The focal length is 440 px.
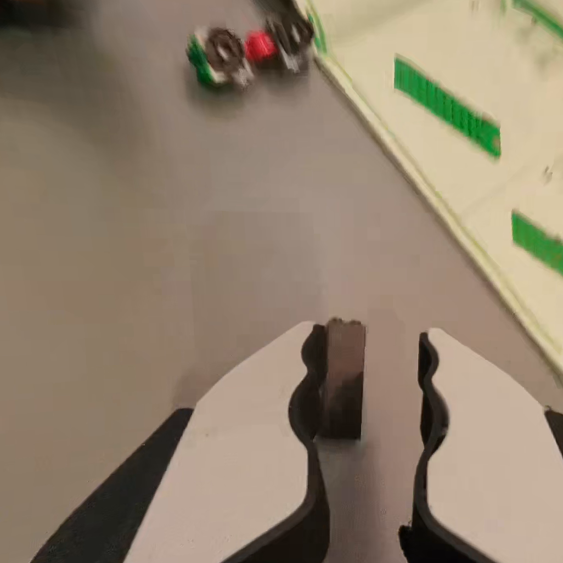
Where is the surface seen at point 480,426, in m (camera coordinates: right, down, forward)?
(0.040, 0.029, 0.079)

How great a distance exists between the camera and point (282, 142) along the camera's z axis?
217 mm

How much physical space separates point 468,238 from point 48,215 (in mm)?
175

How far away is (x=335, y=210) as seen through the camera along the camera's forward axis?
0.208 meters

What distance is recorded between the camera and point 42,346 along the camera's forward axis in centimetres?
18.1

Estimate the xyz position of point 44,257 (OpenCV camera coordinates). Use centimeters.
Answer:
(-8.5, -0.6, 19.3)

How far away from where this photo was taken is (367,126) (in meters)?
0.224

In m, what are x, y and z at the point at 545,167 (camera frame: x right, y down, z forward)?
(0.138, -0.059, 0.221)

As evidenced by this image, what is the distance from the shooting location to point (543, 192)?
0.216 m

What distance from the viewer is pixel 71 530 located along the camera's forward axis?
70 mm

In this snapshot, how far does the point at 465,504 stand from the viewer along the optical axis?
6.3cm

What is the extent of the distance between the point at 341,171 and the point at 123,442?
5.77 inches

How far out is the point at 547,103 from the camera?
235mm

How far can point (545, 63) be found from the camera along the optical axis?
0.797 feet
